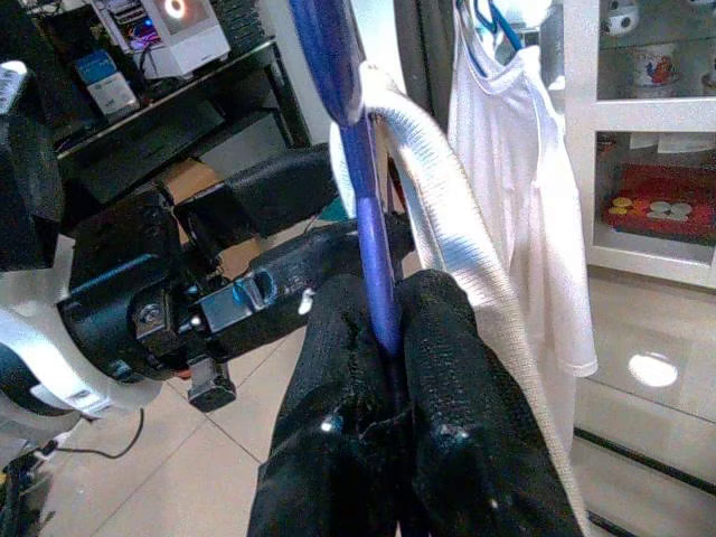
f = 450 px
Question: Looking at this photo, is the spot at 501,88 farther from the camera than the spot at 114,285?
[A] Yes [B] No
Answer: A

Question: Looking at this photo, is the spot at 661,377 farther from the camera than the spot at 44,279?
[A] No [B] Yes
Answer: B

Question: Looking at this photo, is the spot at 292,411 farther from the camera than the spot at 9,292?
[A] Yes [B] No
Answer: B

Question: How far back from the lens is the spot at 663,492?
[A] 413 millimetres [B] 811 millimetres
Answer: B

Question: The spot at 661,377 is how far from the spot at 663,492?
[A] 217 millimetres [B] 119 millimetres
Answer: A

